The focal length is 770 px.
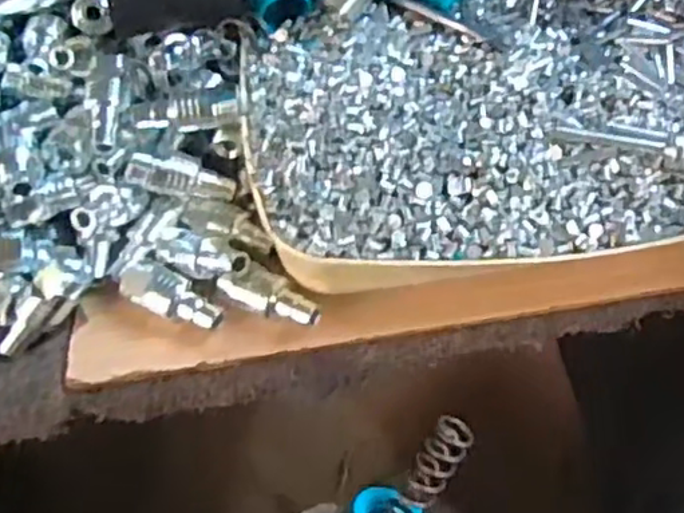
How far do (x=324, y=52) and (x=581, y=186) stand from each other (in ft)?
0.50

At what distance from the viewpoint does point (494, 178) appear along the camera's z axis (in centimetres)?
35.4

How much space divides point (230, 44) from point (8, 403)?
0.672 ft

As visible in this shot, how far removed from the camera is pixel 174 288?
1.299ft

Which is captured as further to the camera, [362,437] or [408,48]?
[362,437]

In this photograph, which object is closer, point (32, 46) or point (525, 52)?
point (525, 52)

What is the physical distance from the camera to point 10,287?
40.7cm

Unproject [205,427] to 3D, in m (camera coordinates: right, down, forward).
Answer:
(-0.147, 0.189, 0.970)

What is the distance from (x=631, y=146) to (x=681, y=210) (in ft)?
0.13

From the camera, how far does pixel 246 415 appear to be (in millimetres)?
975

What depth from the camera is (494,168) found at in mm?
354

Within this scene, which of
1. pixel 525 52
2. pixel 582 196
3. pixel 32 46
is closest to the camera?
pixel 582 196

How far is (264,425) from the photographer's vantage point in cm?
97.1

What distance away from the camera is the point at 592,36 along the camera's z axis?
40.9 centimetres

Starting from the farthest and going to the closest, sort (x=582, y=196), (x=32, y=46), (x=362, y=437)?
(x=362, y=437)
(x=32, y=46)
(x=582, y=196)

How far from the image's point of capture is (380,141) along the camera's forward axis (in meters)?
0.36

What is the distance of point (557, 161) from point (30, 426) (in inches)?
11.09

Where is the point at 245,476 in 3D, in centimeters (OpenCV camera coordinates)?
(-10.0, 24.3, 96.5)

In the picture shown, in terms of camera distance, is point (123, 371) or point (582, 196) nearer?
point (582, 196)

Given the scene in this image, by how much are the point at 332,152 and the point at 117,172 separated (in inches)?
4.49

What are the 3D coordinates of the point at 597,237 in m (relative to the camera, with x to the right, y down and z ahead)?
(0.120, -0.009, 0.345)

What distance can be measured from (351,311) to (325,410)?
0.59 metres

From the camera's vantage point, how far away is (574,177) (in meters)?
0.35
